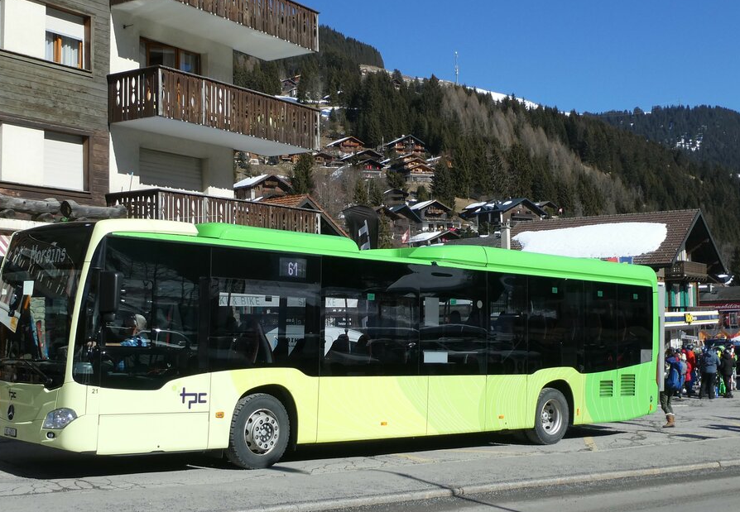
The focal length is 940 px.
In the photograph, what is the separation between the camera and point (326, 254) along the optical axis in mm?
12948

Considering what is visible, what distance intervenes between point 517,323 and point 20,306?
777cm

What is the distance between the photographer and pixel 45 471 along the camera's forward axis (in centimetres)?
1169

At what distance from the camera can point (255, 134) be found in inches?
975

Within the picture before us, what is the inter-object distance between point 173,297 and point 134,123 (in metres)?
12.4

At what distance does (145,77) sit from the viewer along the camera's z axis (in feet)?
73.4

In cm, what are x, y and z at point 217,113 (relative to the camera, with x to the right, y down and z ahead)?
(-382, -356, 2370)

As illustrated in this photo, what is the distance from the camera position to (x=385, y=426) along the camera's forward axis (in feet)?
44.1

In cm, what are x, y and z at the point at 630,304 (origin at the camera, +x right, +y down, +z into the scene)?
(486, 91, 1748)

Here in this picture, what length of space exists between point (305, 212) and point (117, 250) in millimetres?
15778

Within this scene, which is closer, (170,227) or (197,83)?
(170,227)

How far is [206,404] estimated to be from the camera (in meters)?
11.5

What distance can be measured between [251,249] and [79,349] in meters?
2.61

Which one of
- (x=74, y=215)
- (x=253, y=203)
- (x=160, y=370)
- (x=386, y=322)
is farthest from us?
(x=253, y=203)

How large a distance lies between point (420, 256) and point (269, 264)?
2.83 m

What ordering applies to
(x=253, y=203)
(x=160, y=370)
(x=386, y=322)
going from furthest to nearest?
1. (x=253, y=203)
2. (x=386, y=322)
3. (x=160, y=370)

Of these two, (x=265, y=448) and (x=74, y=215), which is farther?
(x=74, y=215)

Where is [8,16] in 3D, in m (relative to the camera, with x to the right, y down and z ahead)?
(-7.86, -5.20, 20.73)

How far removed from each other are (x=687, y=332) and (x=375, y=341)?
5675 cm

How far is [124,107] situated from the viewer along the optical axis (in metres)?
22.5

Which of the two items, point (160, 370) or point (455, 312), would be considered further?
point (455, 312)

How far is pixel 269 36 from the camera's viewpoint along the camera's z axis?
83.3 feet

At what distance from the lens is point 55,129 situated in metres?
21.5
